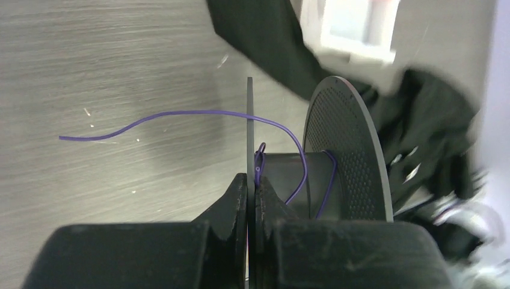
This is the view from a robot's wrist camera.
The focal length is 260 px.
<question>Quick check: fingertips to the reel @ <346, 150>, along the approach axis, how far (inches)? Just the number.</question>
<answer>0.8</answer>
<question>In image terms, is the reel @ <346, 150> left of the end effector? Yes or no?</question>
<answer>No</answer>
